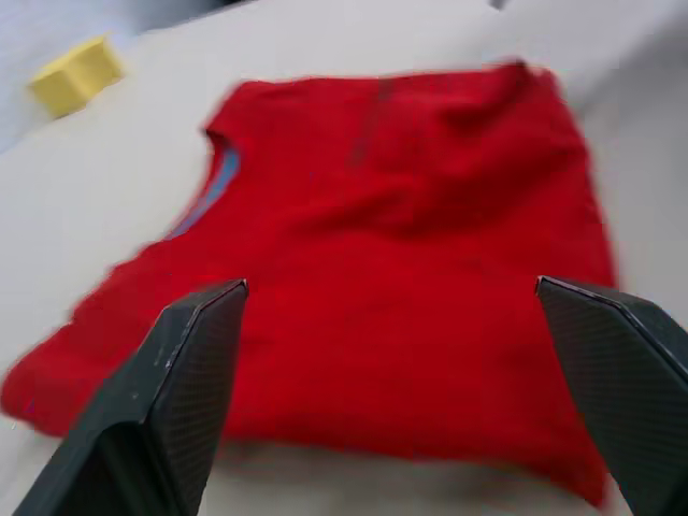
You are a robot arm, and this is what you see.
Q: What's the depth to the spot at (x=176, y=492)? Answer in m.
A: 0.061 m, roughly.
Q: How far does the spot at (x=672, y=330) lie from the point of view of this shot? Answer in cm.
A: 6.6 cm.
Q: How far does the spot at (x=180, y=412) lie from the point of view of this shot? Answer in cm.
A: I'd say 6.2 cm.
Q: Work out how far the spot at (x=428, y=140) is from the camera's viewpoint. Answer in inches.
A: Approximately 8.2 in.
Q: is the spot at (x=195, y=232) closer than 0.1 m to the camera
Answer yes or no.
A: No
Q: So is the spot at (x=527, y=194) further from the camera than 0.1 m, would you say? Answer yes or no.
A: Yes
